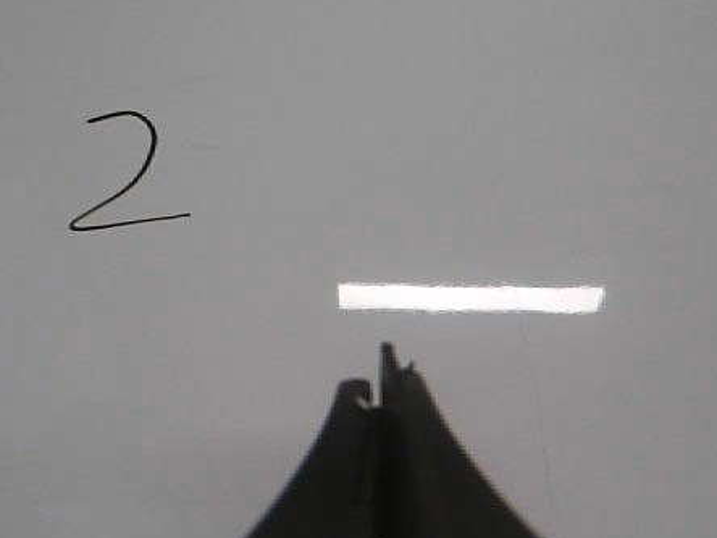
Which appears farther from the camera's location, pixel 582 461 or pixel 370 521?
pixel 582 461

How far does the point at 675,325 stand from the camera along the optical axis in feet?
1.219

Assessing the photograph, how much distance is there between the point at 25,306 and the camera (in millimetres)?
389

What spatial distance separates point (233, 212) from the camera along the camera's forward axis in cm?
38.9

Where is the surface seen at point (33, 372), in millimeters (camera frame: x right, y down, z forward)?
(-154, 49, 385)

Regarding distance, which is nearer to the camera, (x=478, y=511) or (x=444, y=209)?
(x=478, y=511)

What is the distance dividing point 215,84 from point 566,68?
0.575ft

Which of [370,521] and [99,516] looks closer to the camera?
[370,521]

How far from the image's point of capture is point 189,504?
375 mm

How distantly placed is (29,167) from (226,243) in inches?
4.20

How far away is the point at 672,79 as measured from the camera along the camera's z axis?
38.5 centimetres

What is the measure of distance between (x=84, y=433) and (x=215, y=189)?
5.09 inches

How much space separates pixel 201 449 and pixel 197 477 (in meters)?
0.012

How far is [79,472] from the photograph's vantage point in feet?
1.244

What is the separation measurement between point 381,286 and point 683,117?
0.168 m

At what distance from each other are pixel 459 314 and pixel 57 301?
0.633 ft

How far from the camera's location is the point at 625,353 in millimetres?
371

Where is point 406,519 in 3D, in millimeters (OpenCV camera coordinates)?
(5, 25, 81)

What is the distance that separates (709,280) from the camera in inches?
14.68

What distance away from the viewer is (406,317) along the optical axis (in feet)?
1.242

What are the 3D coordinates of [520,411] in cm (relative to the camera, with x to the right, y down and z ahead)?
(7.5, 6.5, 37.1)
